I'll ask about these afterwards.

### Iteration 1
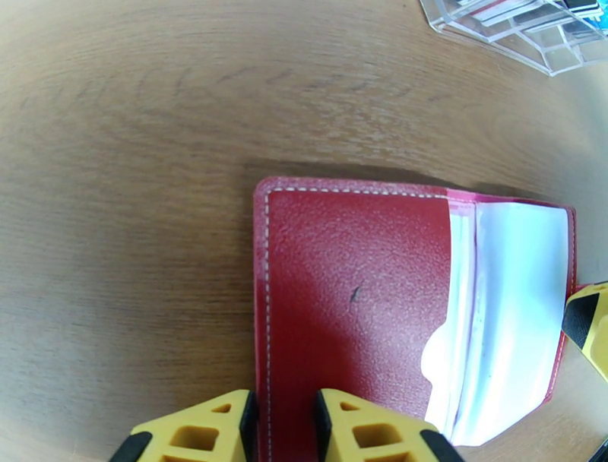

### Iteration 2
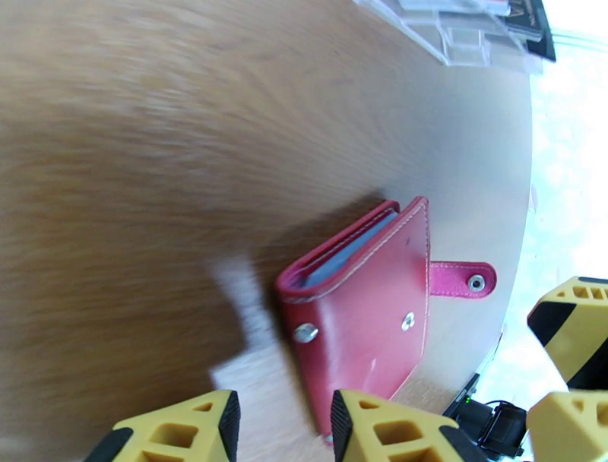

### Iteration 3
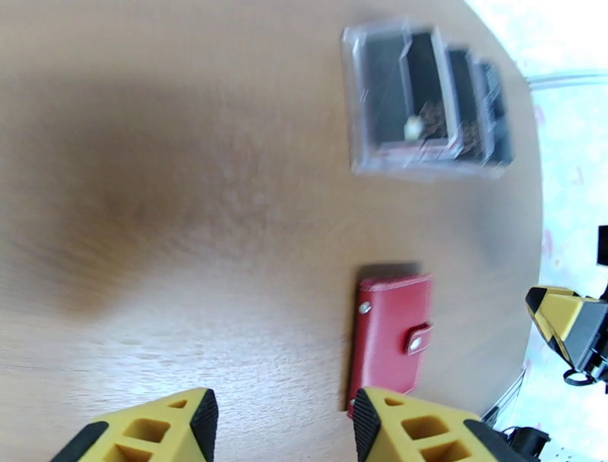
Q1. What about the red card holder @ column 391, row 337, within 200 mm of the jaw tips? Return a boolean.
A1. true

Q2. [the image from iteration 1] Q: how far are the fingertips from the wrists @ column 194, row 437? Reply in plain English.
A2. From the fingertips, the distance to the wrists @ column 194, row 437 comes to 35 mm.

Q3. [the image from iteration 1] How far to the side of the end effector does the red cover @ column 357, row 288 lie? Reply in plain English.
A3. Compared with the fingertips, the red cover @ column 357, row 288 sits off to the side by 16 mm to the right.

